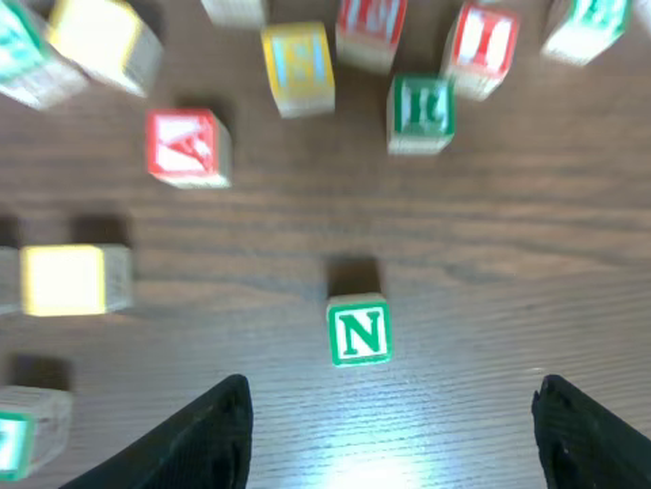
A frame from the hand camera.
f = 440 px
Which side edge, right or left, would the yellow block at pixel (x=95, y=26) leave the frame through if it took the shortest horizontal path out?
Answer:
left
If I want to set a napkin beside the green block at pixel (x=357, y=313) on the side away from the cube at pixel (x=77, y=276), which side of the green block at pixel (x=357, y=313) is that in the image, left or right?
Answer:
right
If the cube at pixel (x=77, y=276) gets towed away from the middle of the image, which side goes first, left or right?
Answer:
left
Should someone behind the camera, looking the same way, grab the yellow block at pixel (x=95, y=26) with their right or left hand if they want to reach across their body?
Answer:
right
